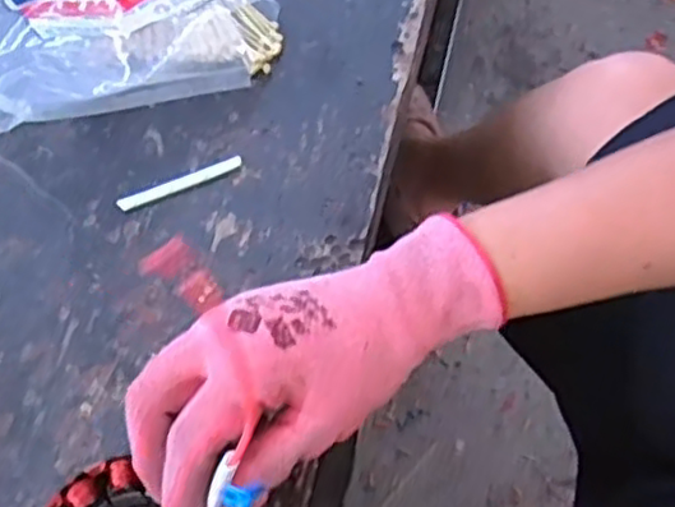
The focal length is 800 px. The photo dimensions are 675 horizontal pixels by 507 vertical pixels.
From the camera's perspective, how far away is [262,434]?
328mm

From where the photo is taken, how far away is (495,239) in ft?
1.11

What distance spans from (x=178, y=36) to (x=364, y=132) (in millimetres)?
139

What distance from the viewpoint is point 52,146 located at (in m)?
0.48

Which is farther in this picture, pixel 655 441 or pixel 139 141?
pixel 655 441

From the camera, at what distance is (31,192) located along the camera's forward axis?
18.13 inches

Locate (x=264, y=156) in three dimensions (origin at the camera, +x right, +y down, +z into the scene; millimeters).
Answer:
(-43, -58, 467)

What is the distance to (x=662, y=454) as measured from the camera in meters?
0.52

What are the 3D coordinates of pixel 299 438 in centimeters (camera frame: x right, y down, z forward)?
(-1.6, 7.1, 32.9)

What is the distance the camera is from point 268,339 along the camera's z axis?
0.31m

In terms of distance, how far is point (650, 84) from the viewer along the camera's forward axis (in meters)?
0.48

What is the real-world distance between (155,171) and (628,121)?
0.28 meters

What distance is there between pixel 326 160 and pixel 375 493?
57.9cm

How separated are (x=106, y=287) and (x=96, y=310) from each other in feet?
0.04

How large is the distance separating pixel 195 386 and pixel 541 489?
0.70 m

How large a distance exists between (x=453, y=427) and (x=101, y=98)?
26.17 inches

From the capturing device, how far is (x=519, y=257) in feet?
1.10

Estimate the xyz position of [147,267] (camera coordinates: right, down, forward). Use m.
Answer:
(-0.102, 0.006, 0.427)

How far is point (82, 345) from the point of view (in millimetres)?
409
